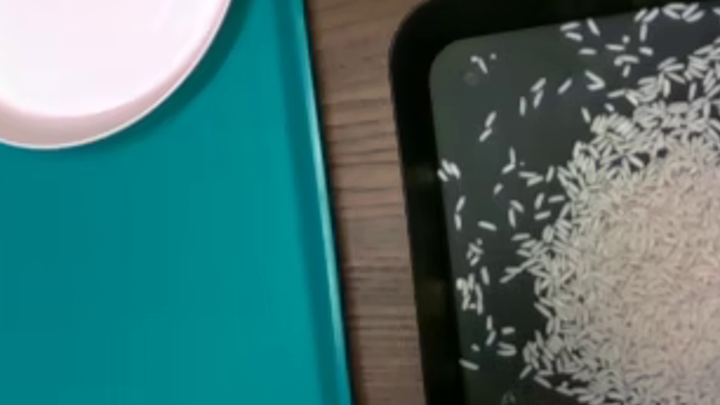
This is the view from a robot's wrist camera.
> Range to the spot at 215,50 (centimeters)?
33.1 centimeters
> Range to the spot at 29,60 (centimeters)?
34.3 centimeters
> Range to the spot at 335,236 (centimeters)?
31.5 centimeters
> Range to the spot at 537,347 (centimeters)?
30.9 centimeters
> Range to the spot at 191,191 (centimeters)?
33.4 centimeters
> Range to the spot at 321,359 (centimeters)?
32.3 centimeters
